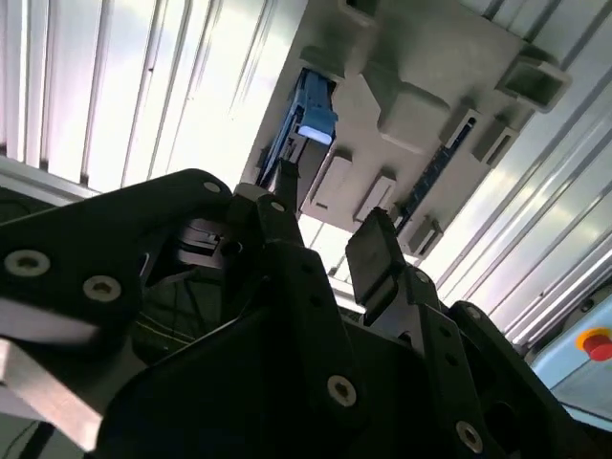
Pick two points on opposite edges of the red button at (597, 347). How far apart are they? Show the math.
Real size ~ 2.8 cm
Edge pixels: (597, 335), (597, 360)
Size in the image = 360 - 335 = 25 px
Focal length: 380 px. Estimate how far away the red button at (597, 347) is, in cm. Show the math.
Distance from the camera = focal length * real size / size in the image = 380 * 2.8 / 25 = 42.6 cm
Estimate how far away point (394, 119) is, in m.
0.195
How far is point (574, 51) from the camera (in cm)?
30.6
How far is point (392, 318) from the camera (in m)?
0.111
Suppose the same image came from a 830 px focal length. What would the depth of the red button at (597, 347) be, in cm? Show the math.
Distance from the camera = focal length * real size / size in the image = 830 * 2.8 / 25 = 93.0 cm
